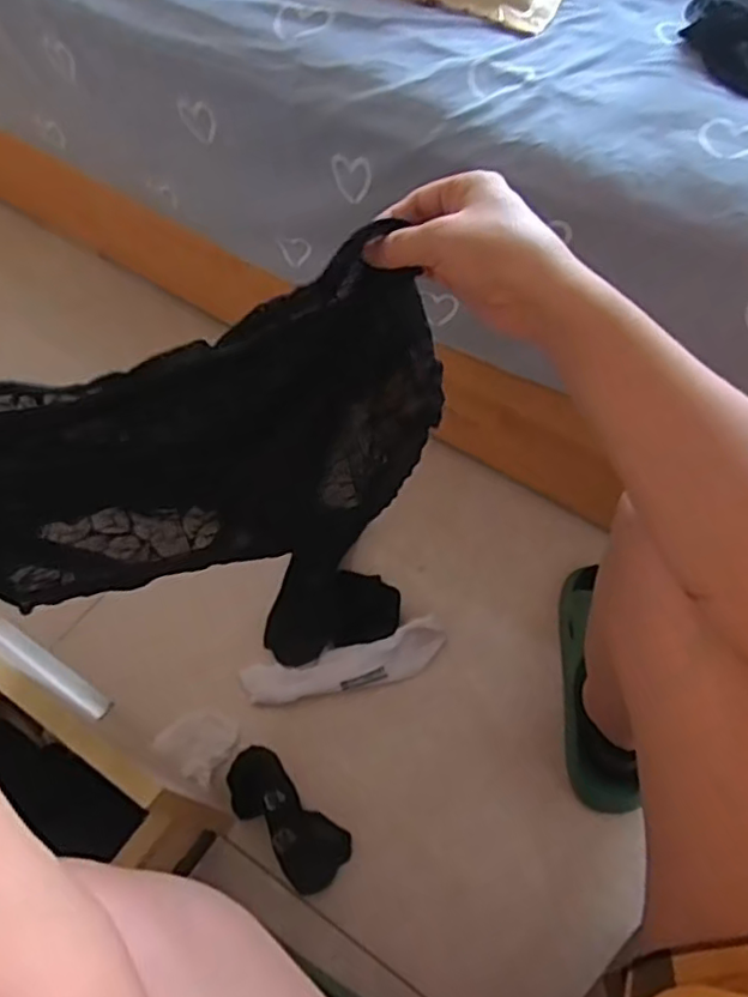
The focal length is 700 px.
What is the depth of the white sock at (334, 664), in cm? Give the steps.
Edge pixels: (246, 695), (445, 640)
True size ≈ 22.4 cm
Apparent size = √((445 − 246)² + (695 − 640)²) = 206 px
Depth = focal length × true size / apparent size = 700 × 22.4 / 206 = 76.1 cm
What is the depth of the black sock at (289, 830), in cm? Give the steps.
Edge pixels: (230, 762), (336, 876)
True size ≈ 15.0 cm
Apparent size = √((336 − 230)² + (876 − 762)²) = 156 px
Depth = focal length × true size / apparent size = 700 × 15.0 / 156 = 67.3 cm
